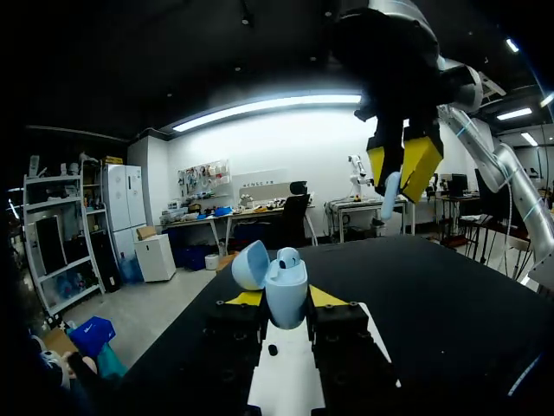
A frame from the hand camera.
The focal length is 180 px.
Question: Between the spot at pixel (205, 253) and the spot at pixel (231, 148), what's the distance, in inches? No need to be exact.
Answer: That's roughly 74 in.

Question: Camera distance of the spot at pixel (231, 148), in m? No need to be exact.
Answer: About 3.04 m.

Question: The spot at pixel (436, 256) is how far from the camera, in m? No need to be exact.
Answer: Maybe 0.38 m.

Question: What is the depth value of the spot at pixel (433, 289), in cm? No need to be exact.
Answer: I'd estimate 25 cm.

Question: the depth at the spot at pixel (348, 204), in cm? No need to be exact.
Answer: Estimated at 221 cm.

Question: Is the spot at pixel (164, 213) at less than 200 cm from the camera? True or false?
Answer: false

